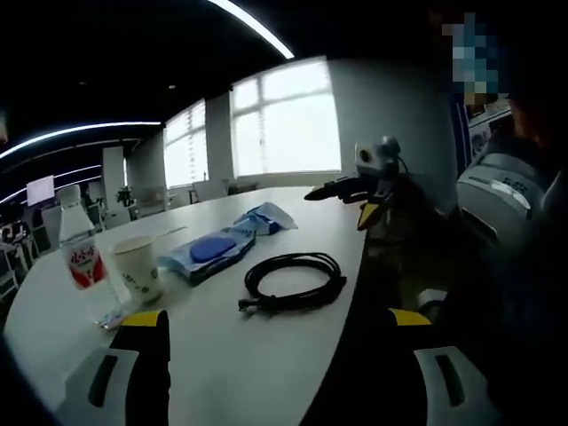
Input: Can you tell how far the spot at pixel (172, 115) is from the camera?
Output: Looks like 345.7 cm.
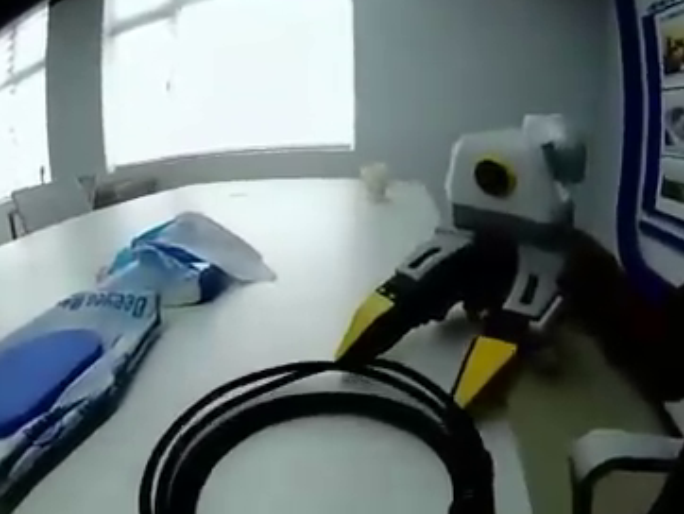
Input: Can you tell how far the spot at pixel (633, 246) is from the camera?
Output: Looks like 177.7 cm.
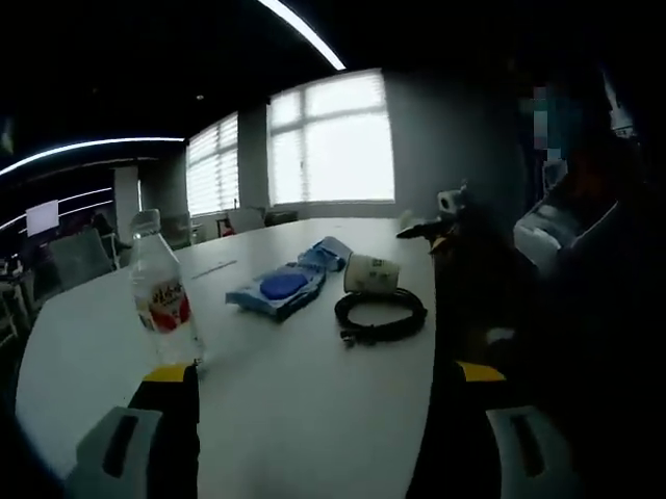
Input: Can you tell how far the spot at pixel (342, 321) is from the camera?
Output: Looks like 28.4 cm.
